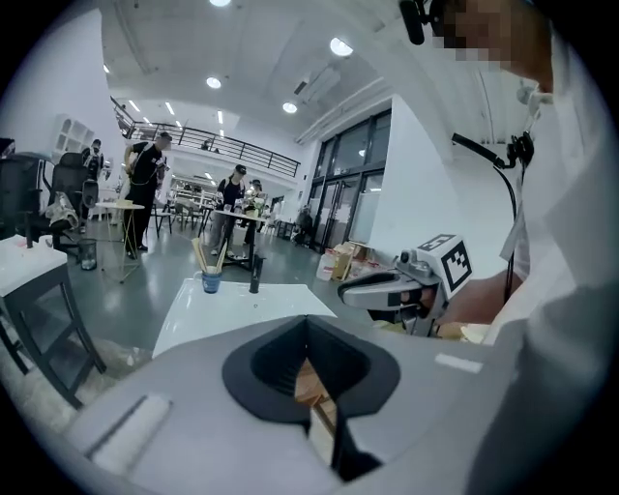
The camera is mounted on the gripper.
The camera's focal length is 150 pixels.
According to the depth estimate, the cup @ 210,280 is 0.48 m from the camera.
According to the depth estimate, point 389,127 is 2.94 m from the camera.
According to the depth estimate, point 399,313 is 0.19 m from the camera.
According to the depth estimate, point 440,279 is 0.14 m from the camera.
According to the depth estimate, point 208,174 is 5.71 m from the camera.
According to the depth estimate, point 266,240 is 4.71 m from the camera.
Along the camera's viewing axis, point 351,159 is 4.08 m out.
